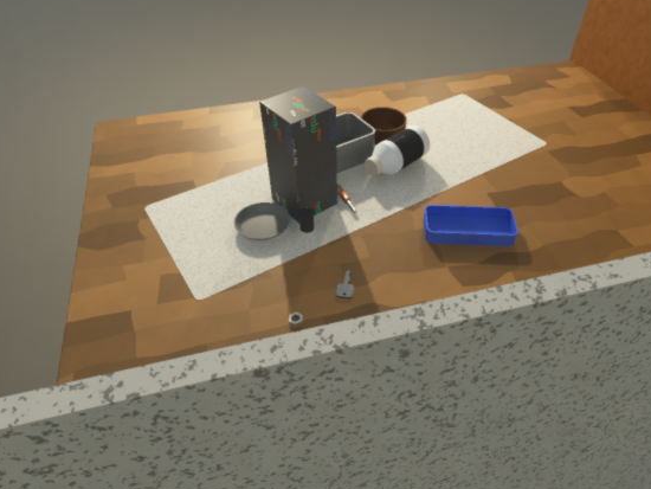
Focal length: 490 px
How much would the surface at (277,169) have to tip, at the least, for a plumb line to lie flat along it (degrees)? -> 0°
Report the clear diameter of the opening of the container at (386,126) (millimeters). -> 77 mm
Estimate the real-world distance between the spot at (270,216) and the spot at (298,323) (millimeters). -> 207 mm
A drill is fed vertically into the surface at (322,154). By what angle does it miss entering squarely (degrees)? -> 90°
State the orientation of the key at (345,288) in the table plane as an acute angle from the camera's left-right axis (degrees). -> 80°
